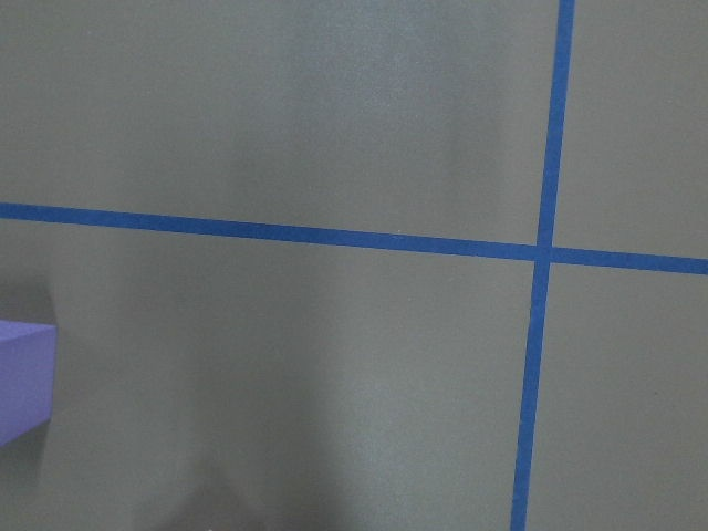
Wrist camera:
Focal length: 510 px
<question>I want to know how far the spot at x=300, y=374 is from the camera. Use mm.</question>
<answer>Depth: 331 mm.</answer>
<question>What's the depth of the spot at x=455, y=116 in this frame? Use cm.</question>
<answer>32.6 cm from the camera.</answer>
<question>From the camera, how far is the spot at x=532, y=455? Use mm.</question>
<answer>The spot at x=532, y=455 sits about 332 mm away.</answer>
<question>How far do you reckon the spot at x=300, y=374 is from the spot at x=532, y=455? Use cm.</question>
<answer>Around 16.0 cm.</answer>
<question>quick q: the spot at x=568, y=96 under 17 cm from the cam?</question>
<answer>No.</answer>
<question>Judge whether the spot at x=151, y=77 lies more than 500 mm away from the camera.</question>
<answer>No.</answer>
